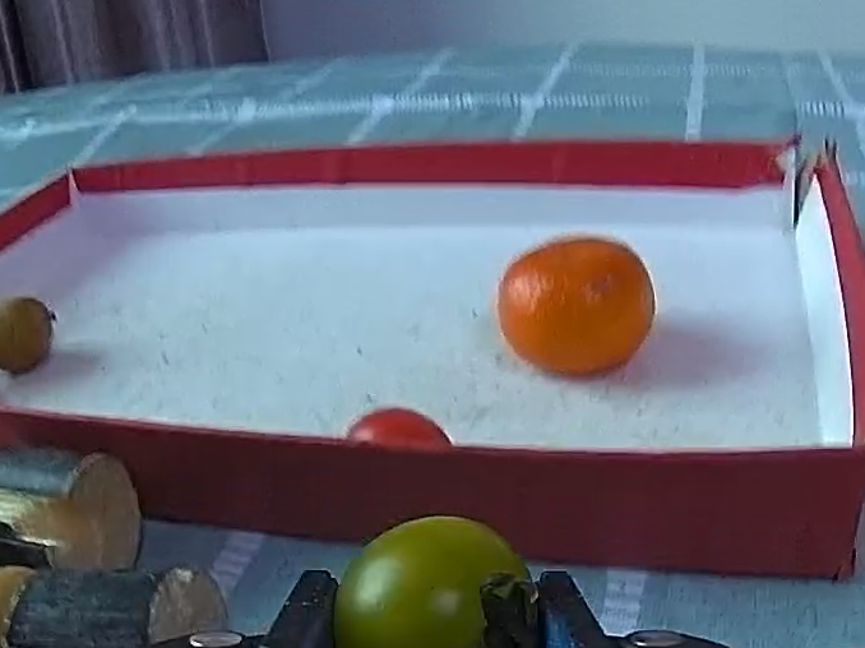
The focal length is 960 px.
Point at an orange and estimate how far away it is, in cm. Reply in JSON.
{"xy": [574, 308], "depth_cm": 26.2}
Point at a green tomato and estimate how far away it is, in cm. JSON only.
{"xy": [412, 624], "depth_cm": 12.4}
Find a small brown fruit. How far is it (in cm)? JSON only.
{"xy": [14, 337], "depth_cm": 30.2}
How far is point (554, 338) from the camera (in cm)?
26.4
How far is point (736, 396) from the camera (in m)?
0.26
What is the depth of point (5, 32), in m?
1.07
